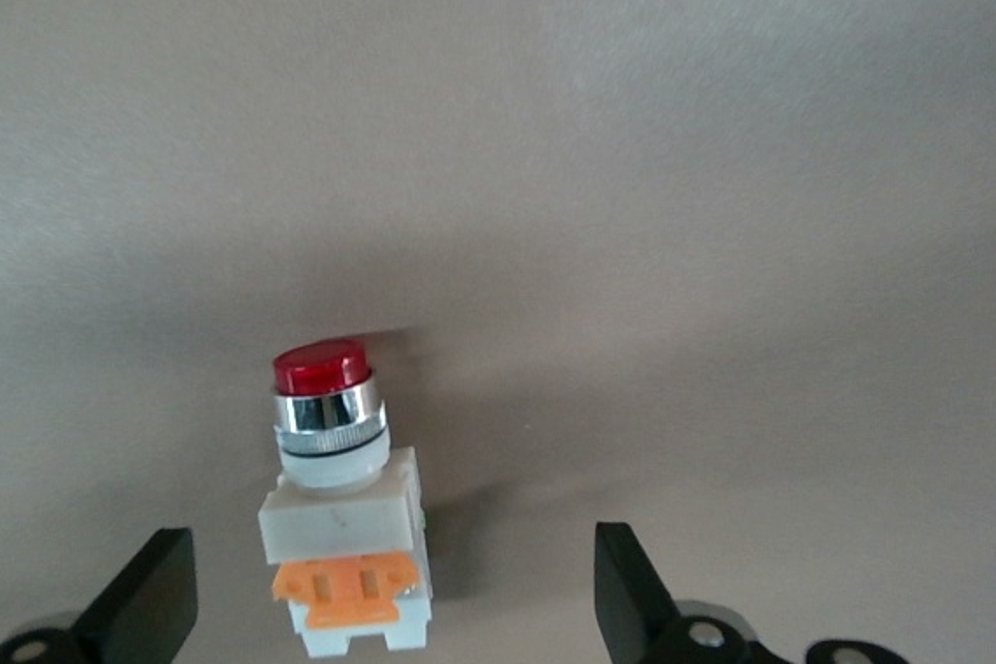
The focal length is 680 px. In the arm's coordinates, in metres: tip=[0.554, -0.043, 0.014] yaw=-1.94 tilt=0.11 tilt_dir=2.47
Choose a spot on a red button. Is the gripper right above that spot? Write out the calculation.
Red button: pixel (338, 524)
Spot straight below the gripper: (398, 540)
Gap right in the picture: about -0.014 m
Gap up in the picture: about 0.004 m
Picture right, in the arm's axes = (cos(yaw), sin(yaw)) = (cos(-1.94), sin(-1.94)) = (-0.361, -0.933)
Picture up, in the arm's axes = (-sin(yaw), cos(yaw)) = (0.933, -0.361)
Move = gap right * picture right + gap up * picture up = -0.014 * (-0.361, -0.933) + 0.004 * (0.933, -0.361) = (0.009, 0.012) m
New position = tip + move = (0.554, -0.043) + (0.009, 0.012) = (0.563, -0.031) m
Length of the move = sqrt(0.009^2 + 0.012^2) = 0.015 m
Lined up (within 0.02 m)? 0.015 < 0.02, so yes
